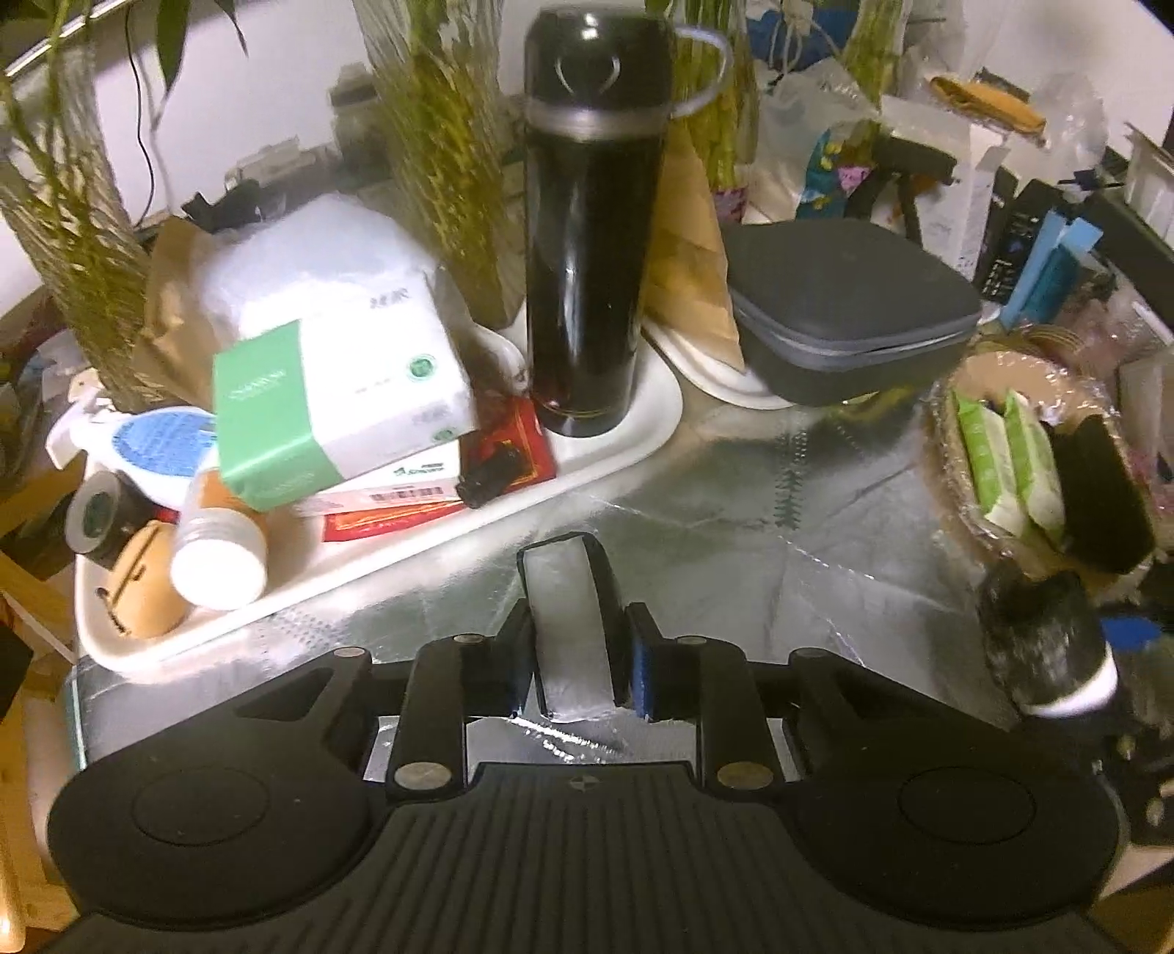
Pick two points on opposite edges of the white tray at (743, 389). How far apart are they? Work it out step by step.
Physical size ≈ 9.7 cm
Edges: (654, 342), (778, 409)
Size in pixels = √((778 - 654)² + (409 - 342)²) = 141 px
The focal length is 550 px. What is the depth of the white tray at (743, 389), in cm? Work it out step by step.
Depth = focal length · physical size / size in pixels = 550 · 9.7 / 141 = 37.8 cm
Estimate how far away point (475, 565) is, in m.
0.295
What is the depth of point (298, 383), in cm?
24.3
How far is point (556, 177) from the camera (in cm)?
20.8
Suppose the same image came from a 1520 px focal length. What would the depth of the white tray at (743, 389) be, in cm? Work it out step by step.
Depth = focal length · physical size / size in pixels = 1520 · 9.7 / 141 = 104.6 cm
